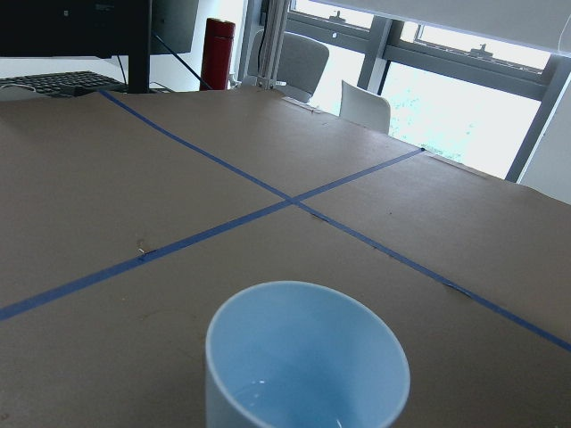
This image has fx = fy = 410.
pixel (292,138) vs pixel (172,43) nearer camera ... pixel (292,138)
pixel (103,101) vs pixel (532,345) nearer camera ... pixel (532,345)
pixel (250,267) depth ... 32.8 cm
